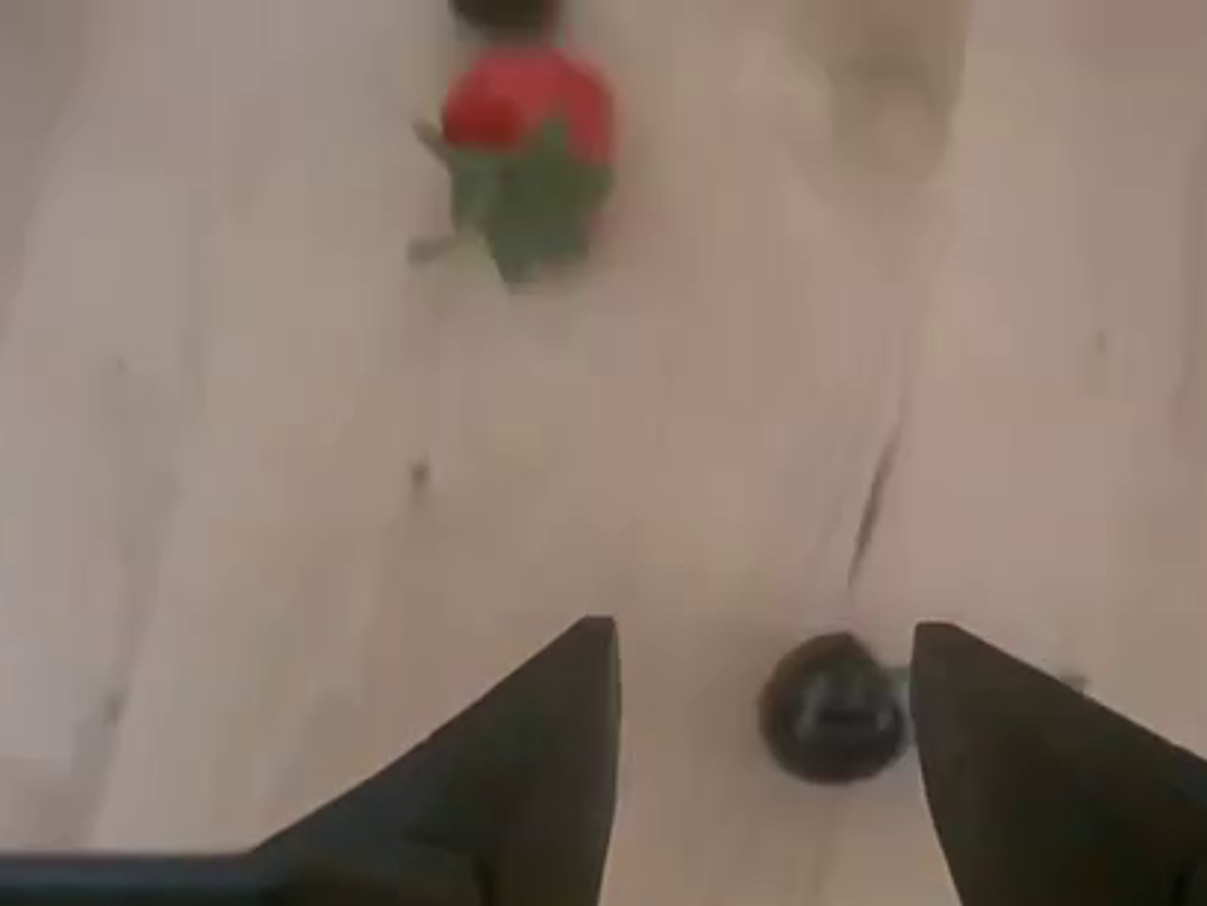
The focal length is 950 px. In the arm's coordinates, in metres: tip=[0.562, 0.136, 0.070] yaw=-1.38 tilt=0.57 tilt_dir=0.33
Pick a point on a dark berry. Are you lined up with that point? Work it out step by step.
Dark berry: pixel (831, 707)
Where the gripper would land: (770, 696)
Offset right in the image ~ 0.010 m
Offset up in the image ~ -0.002 m
Image right, in the arm's axes = (cos(yaw), sin(yaw)) = (cos(-1.38), sin(-1.38)) = (0.190, -0.982)
Image up, in the arm's axes = (-sin(yaw), cos(yaw)) = (0.982, 0.190)
Move = offset right * image right + offset up * image up = 0.010 * (0.190, -0.982) + (-0.002) * (0.982, 0.190) = (0.000, -0.010) m
New position = tip + move = (0.562, 0.136) + (0.000, -0.010) = (0.562, 0.126) m
Distance to move = sqrt(0.000**2 + (-0.010)**2) = 0.010 m
Lined up (within 0.02 m)? 0.010 < 0.02, so yes
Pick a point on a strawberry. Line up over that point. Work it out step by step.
Strawberry: pixel (528, 122)
Where the gripper would land: (770, 696)
Offset right in the image ~ -0.042 m
Offset up in the image ~ 0.103 m
Image right, in the arm's axes = (cos(yaw), sin(yaw)) = (cos(-1.38), sin(-1.38)) = (0.190, -0.982)
Image up, in the arm's axes = (-sin(yaw), cos(yaw)) = (0.982, 0.190)
Move = offset right * image right + offset up * image up = -0.042 * (0.190, -0.982) + 0.103 * (0.982, 0.190) = (0.093, 0.061) m
New position = tip + move = (0.562, 0.136) + (0.093, 0.061) = (0.655, 0.197) m
Distance to move = sqrt(0.093**2 + 0.061**2) = 0.111 m
Lined up already (within 0.02 m)? 0.111 >= 0.02, so no
